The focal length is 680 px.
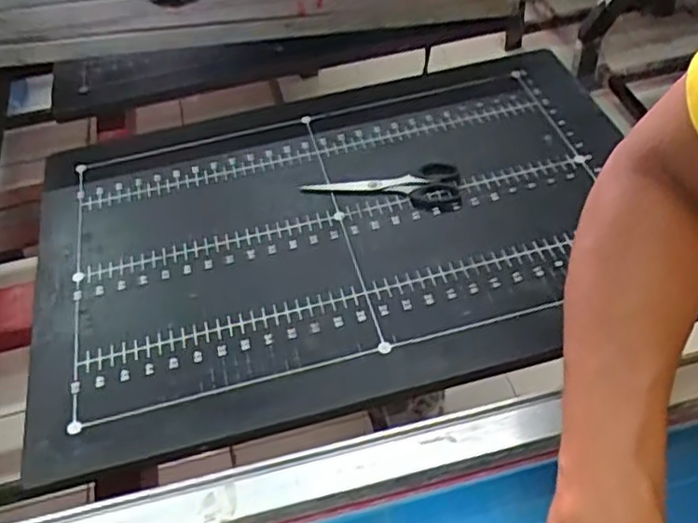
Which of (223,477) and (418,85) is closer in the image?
(223,477)

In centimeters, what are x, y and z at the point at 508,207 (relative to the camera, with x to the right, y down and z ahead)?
(15.3, -5.2, 64.8)

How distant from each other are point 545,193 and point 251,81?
16.31 inches

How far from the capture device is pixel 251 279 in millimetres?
613

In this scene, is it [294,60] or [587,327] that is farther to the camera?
[294,60]

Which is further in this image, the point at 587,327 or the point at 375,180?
the point at 375,180

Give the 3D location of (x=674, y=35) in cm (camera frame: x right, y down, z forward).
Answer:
(121.9, -84.7, 253.1)

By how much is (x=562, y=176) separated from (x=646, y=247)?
29.8cm

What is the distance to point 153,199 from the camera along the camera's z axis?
0.702 meters

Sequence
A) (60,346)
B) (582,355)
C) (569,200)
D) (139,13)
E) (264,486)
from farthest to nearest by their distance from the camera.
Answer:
(139,13) > (569,200) > (60,346) > (264,486) > (582,355)

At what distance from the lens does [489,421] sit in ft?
1.557

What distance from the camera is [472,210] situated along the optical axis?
25.51 inches

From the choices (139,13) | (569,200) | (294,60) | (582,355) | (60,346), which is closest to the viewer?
(582,355)

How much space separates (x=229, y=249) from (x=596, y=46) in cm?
169.2

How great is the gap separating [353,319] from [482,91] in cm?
34.5

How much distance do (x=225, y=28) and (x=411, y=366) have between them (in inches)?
19.02

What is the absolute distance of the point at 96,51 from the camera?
811mm

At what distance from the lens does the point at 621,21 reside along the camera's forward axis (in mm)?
2223

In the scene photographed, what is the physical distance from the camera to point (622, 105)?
7.345 ft

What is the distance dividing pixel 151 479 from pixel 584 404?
34.4 cm

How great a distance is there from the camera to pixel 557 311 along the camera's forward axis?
561mm

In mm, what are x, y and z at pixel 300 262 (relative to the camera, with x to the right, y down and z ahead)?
(-45, 1, 627)

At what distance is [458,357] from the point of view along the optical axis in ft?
1.776
